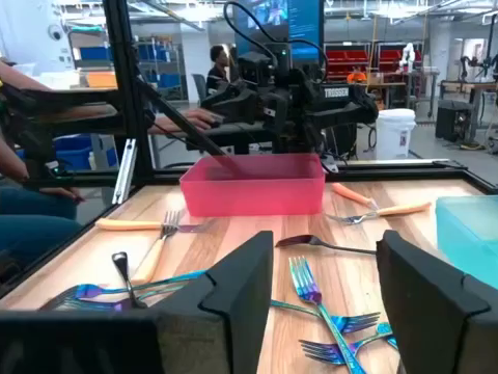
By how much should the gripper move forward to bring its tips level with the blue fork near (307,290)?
0.215 metres
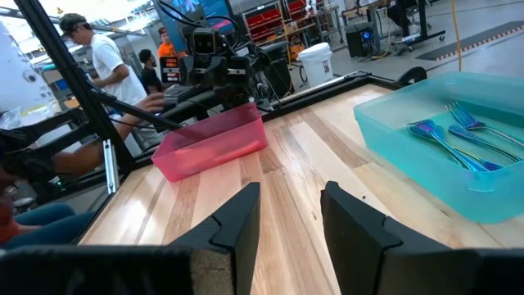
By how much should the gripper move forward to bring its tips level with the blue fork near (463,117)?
0.312 metres
